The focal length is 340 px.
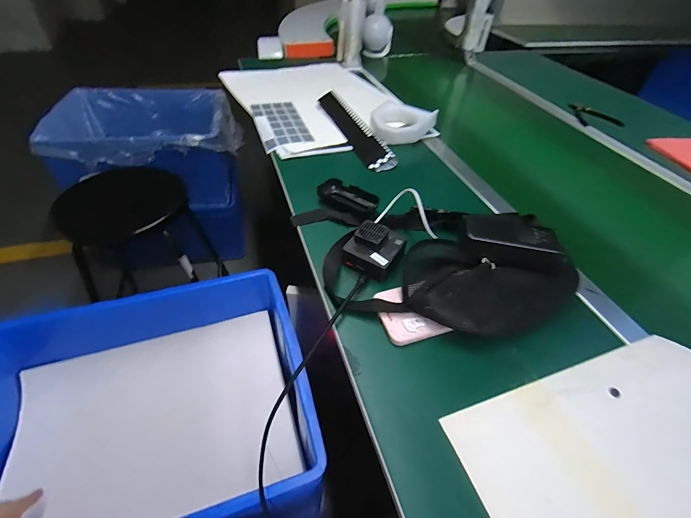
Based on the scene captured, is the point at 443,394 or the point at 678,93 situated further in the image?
the point at 678,93

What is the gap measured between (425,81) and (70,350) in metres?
1.55

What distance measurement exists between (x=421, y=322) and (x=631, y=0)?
2.06 metres

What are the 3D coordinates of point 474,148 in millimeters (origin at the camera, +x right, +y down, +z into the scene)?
(526, -451, 1398)

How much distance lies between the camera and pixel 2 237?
1585 millimetres

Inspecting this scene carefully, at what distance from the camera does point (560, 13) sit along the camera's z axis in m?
1.68

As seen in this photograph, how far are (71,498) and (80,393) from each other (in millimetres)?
175

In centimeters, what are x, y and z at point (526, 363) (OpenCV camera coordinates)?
(21.8, 12.6, 41.4)

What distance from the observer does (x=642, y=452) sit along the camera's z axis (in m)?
0.35

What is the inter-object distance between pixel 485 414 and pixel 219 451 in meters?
0.53

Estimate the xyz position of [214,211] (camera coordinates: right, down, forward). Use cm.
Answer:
(-50.4, -18.2, 132.1)

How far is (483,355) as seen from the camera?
42.0cm

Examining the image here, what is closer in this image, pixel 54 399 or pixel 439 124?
pixel 54 399

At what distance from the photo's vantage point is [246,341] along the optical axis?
2.493 feet

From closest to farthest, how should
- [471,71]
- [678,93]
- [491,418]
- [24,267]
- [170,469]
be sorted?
[491,418]
[170,469]
[471,71]
[24,267]
[678,93]

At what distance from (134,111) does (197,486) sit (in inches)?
54.36

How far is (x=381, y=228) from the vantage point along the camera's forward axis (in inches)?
20.03

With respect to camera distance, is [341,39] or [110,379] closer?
[110,379]

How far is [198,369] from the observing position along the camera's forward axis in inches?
28.82

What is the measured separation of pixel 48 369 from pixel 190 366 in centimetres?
25.7

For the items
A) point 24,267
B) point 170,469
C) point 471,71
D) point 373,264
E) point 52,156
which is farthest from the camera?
point 24,267

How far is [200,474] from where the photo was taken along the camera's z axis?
0.64 metres

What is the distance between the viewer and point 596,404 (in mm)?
381
